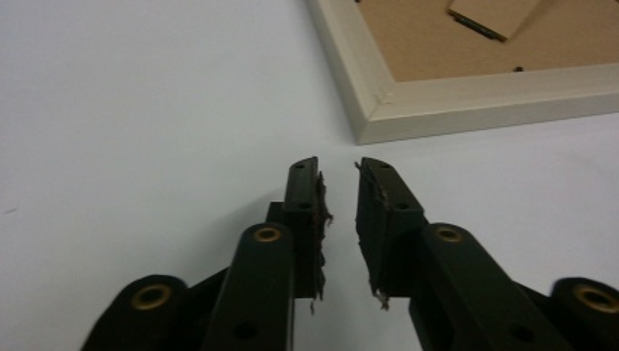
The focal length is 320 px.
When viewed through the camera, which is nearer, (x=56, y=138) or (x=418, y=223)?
(x=418, y=223)

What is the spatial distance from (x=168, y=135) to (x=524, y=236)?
0.171 meters

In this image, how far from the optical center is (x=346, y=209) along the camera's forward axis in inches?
5.57

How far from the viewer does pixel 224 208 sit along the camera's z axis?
136 mm

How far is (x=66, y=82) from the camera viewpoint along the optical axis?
0.163 m

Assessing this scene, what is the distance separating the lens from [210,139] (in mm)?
153

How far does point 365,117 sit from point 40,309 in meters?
0.149

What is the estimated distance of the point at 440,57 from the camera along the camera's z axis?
0.205 m

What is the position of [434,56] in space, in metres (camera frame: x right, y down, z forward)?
(0.081, -0.078, 0.205)

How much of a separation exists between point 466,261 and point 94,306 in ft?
0.405

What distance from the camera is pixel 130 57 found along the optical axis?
6.96 inches

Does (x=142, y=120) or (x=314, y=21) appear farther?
(x=314, y=21)

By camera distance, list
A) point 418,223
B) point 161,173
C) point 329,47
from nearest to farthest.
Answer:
point 418,223, point 161,173, point 329,47

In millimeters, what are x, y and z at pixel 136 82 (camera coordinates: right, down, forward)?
(-92, -50, 168)

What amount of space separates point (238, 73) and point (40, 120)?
0.098 metres

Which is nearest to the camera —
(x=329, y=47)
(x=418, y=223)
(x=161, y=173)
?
(x=418, y=223)

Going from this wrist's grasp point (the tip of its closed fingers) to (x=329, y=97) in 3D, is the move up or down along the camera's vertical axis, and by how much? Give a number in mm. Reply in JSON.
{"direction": "up", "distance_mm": 51}

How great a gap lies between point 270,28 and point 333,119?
0.081m

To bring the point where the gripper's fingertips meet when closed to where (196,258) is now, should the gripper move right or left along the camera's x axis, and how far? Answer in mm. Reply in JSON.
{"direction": "left", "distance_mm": 54}

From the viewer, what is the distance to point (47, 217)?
12.8cm

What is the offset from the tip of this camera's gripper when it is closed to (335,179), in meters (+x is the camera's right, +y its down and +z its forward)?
(0.002, -0.006, 0.035)

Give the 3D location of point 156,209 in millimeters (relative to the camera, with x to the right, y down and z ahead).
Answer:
(-64, 14, 133)

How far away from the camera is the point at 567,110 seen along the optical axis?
0.586 feet

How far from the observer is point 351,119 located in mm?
165

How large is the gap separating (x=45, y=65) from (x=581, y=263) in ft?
0.916

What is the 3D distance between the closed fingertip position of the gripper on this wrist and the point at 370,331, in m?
0.052
